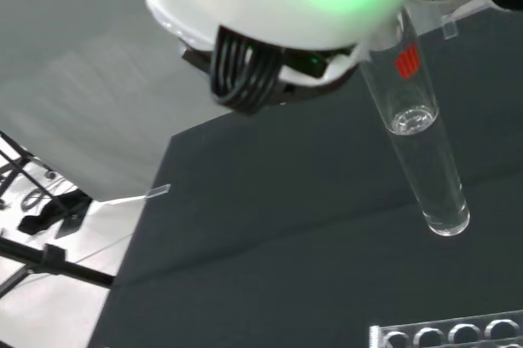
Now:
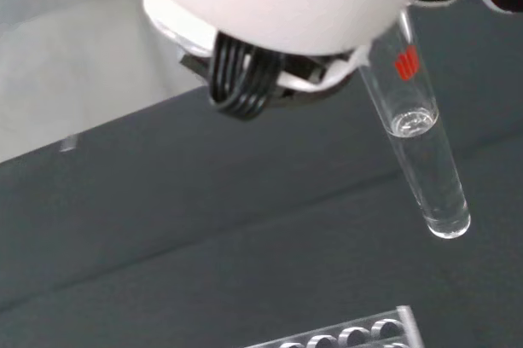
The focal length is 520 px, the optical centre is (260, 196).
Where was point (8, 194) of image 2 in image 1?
[230, 145]
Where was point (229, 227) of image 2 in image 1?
[489, 177]
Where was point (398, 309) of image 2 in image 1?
out of view
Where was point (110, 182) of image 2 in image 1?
[334, 132]
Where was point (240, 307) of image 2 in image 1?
[517, 265]
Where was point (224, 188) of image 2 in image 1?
[475, 136]
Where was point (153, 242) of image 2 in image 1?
[393, 192]
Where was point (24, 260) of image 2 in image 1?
[254, 206]
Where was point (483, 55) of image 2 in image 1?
out of view
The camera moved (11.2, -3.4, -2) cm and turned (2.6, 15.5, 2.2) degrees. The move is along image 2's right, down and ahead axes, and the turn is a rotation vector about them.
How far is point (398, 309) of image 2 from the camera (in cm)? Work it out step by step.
In image 1: out of view, so can't triangulate
Estimated depth ≈ 37.0 cm
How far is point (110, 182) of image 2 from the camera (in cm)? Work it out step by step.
In image 1: (334, 132)
Lens distortion: small
Without the rotation = (334, 132) rotated by (-2.6, -15.5, -2.2) degrees = (190, 156)
Disparity in x = 190 − 110 = 80 px
Pixels from centre = 190 − 260 = -70 px
Depth = (focal length × move right − pixels from centre × move ahead) ÷ disparity = (520 × 11.2 − (-70) × (-2)) ÷ 80 = (5824 − 140) ÷ 80 = 5684 ÷ 80 = 71.0 cm
